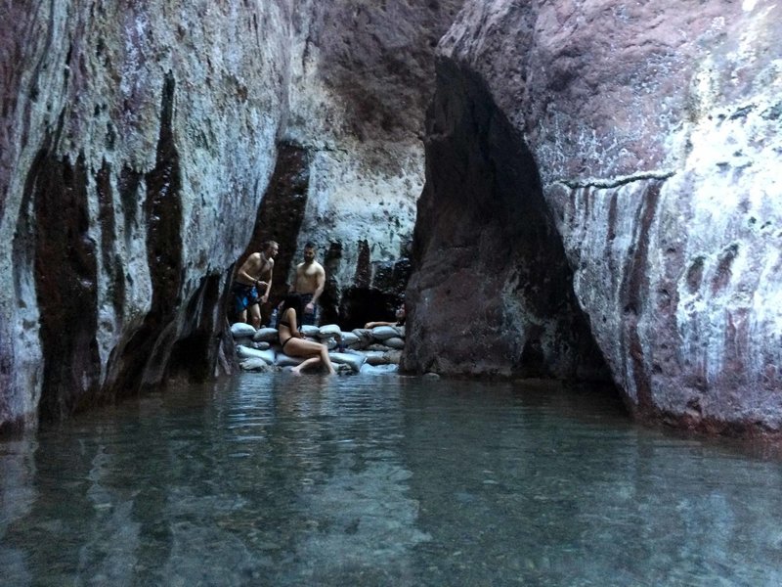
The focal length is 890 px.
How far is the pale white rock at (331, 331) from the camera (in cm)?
1064.5
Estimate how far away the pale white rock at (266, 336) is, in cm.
1037.5
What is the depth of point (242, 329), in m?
10.453
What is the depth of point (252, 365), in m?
9.594
